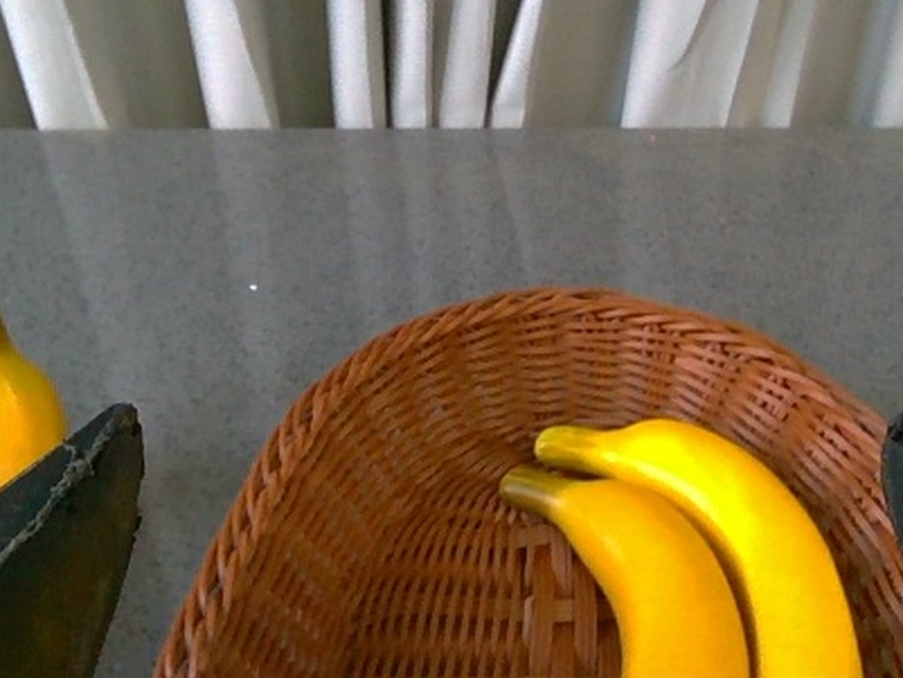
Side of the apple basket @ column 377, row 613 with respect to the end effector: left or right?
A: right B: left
B
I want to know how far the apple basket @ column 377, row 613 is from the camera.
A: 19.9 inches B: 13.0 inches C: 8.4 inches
B
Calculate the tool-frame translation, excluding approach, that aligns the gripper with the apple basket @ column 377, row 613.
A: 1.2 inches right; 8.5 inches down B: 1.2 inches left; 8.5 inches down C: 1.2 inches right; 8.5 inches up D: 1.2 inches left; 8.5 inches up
B
